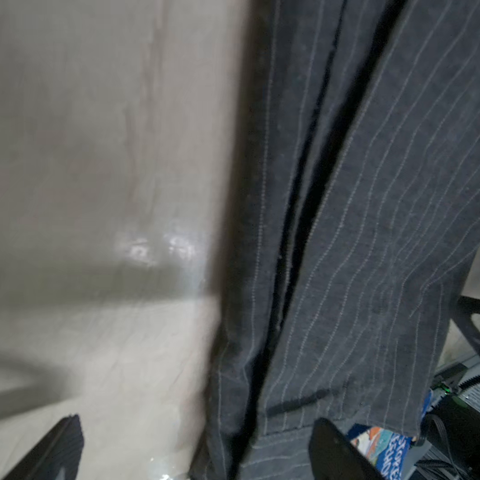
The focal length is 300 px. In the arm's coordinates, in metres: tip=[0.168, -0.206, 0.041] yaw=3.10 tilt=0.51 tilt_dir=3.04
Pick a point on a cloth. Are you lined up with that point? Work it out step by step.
Cloth: pixel (421, 108)
Where the gripper would land: (151, 364)
Error right in the picture ≈ 0.100 m
Error up in the picture ≈ 0.083 m
Picture right, in the arm's axes = (cos(yaw), sin(yaw)) = (cos(3.10), sin(3.10)) = (-0.999, 0.042)
Picture up, in the arm's axes = (-sin(yaw), cos(yaw)) = (-0.042, -0.999)
Move = error right * picture right + error up * picture up = 0.100 * (-0.999, 0.042) + 0.083 * (-0.042, -0.999) = (-0.103, -0.079) m
Goal = tip + move = (0.168, -0.206) + (-0.103, -0.079) = (0.065, -0.285) m
Length of the move = sqrt((-0.103)^2 + (-0.079)^2) = 0.130 m
Lined up (within 0.02 m)? 0.130 >= 0.02, so no
